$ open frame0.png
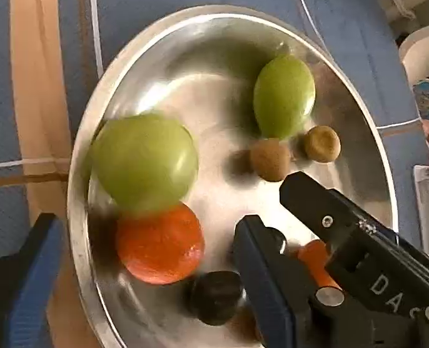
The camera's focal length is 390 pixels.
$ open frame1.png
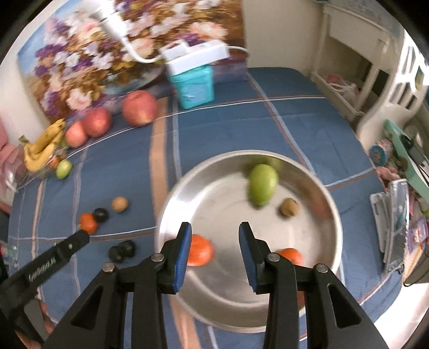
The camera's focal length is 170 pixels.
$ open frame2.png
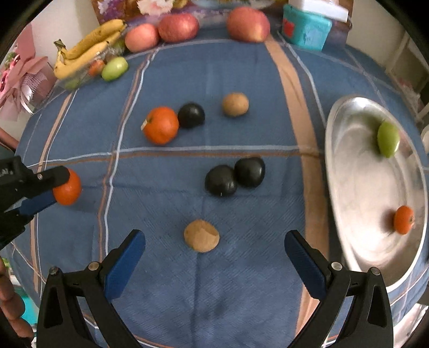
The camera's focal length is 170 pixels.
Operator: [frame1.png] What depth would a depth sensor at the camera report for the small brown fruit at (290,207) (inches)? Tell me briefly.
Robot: Roughly 7.8 inches from the viewpoint.
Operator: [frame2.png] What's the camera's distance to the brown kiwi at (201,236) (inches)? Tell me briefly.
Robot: Roughly 4.5 inches.
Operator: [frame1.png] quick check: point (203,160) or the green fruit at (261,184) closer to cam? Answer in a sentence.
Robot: I'd say the green fruit at (261,184).
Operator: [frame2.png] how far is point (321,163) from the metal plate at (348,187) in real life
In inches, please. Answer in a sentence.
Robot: I'd say 1.6 inches.
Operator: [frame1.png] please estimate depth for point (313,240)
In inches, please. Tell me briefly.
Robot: About 7.3 inches from the camera.
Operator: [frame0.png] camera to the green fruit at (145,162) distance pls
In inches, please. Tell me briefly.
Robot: Somewhere near 5.2 inches.
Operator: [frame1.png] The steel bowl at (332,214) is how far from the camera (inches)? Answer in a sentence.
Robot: It's about 6.7 inches away.
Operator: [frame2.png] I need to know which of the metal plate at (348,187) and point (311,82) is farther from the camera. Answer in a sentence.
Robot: Point (311,82) is the more distant one.
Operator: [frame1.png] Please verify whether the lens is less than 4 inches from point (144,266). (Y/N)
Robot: Y
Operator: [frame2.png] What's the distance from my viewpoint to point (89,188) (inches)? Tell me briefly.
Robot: Roughly 6.0 inches from the viewpoint.
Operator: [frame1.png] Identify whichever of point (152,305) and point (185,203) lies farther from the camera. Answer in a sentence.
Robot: It would be point (185,203).
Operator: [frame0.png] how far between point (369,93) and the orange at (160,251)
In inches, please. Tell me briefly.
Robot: Best guess: 10.7 inches.
